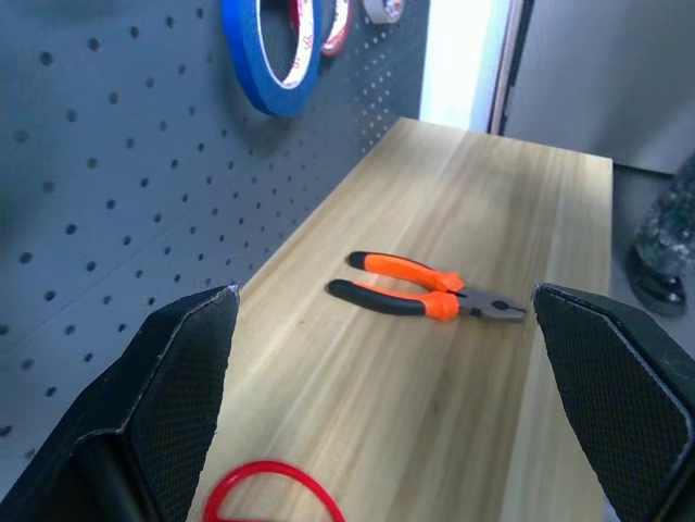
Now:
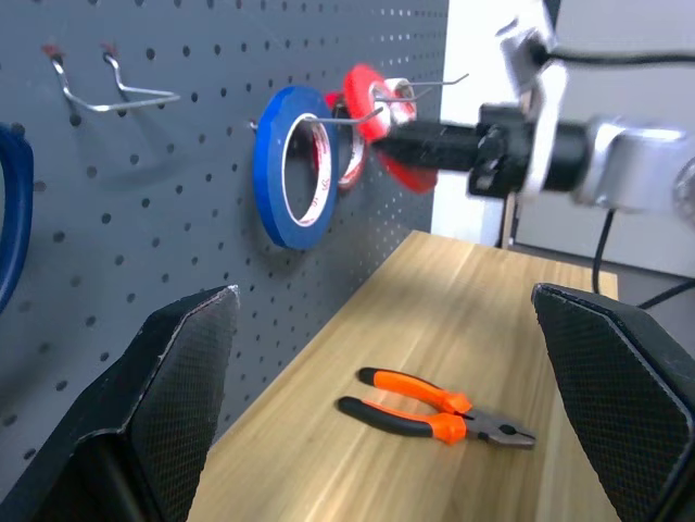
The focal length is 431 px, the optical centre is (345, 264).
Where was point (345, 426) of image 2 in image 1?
[337, 308]
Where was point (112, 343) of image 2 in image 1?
[78, 214]
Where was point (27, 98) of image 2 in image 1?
out of view
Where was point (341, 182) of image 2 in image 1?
[324, 47]
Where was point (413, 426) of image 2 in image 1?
[405, 305]
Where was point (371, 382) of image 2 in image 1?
[362, 266]
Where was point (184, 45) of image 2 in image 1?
out of view
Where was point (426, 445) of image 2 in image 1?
[418, 322]
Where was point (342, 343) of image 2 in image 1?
[330, 229]
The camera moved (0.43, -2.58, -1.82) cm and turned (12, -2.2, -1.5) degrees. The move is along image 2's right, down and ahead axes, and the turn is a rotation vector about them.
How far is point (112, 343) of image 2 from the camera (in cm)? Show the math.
Same point in image 1: (78, 214)
Lens distortion: small
With the camera's turn undone = (78, 214) rotated by (-12, 2.2, 1.5) degrees = (102, 298)
Parallax in y = 298 - 343 = -45 px
Pixels from centre = 298 - 264 = 34 px
Depth = (focal length * move down - pixels from centre * move ahead) / parallax = (431 * (-2.58) - 34 * (-1.82)) / (-45) = (-1111.98 - (-61.88)) / (-45) = -1050.1 / (-45) = 23.3 cm
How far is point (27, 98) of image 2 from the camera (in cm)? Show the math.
Same point in image 1: out of view, so can't triangulate
Depth by eye: about 16.4 cm
